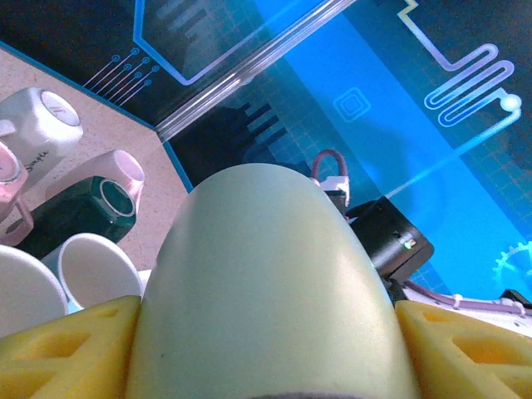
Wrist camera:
<question>left or right of the gripper, the pink ceramic mug near (13,174)?
a. left
b. right</question>
<answer>a.</answer>
<question>how far in front of the tool tip is the pink ceramic mug near (13,174), along the approach
a. 304 mm
b. 149 mm</question>
<answer>b.</answer>
